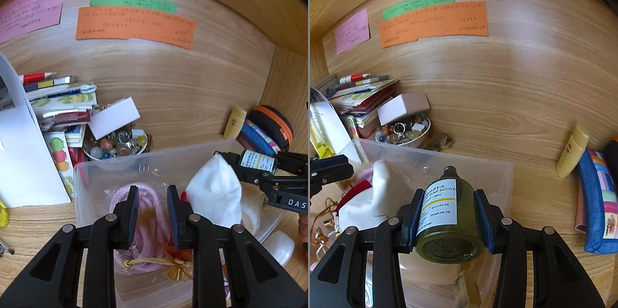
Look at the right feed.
farther object (the yellow tube @ column 572, row 154 | the green pump bottle @ column 448, row 213) = The yellow tube
the point at column 508, row 99 depth from viewpoint = 9.0 inches
range the yellow tube @ column 572, row 154 to the green pump bottle @ column 448, row 213 = 9.0 inches
the point at column 479, row 104 or the point at column 466, row 44 in front = The point at column 466, row 44
